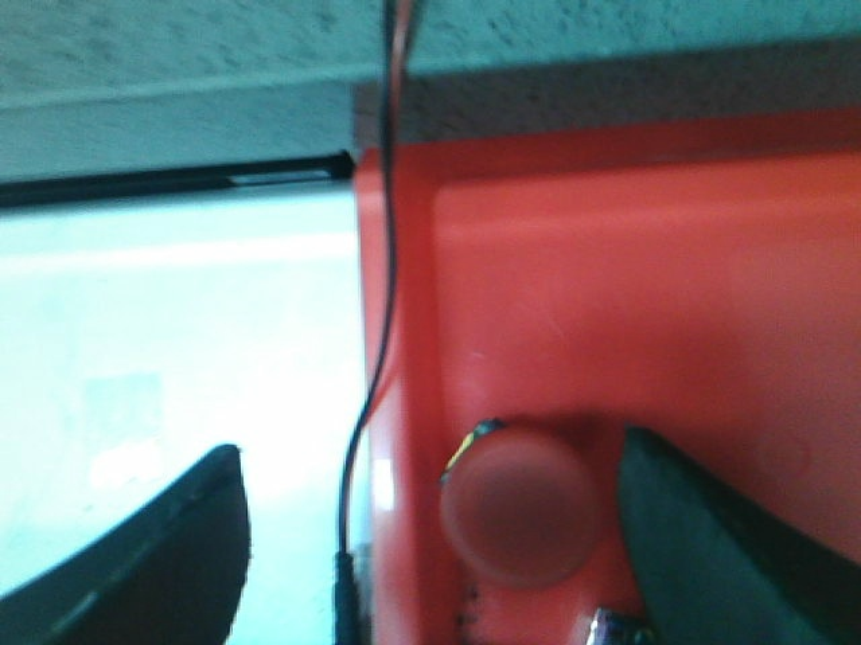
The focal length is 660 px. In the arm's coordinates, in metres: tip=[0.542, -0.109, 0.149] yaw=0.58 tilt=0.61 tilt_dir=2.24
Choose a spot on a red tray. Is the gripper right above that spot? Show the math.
Red tray: at (655, 276)
Where the gripper would land: (454, 483)
Gap right in the picture ≈ 0.072 m
Gap up in the picture ≈ 0.069 m
Picture right, in the arm's axes = (cos(yaw), sin(yaw)) = (cos(0.58), sin(0.58)) = (0.836, 0.548)
Picture up, in the arm's axes = (-sin(yaw), cos(yaw)) = (-0.548, 0.836)
Move = gap right · picture right + gap up · picture up = 0.072 · (0.836, 0.548) + 0.069 · (-0.548, 0.836) = (0.022, 0.097) m
Target = tip + move = (0.542, -0.109) + (0.022, 0.097) = (0.564, -0.012) m
Distance to move = √(0.022² + 0.097²) = 0.099 m
Lined up (within 0.02 m)? 0.099 ≥ 0.02, so no
